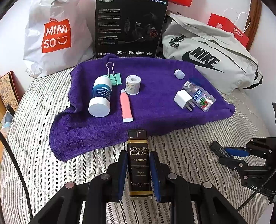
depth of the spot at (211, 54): 28.4 cm
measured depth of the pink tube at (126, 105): 20.3 cm
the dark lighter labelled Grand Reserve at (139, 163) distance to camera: 10.8 cm
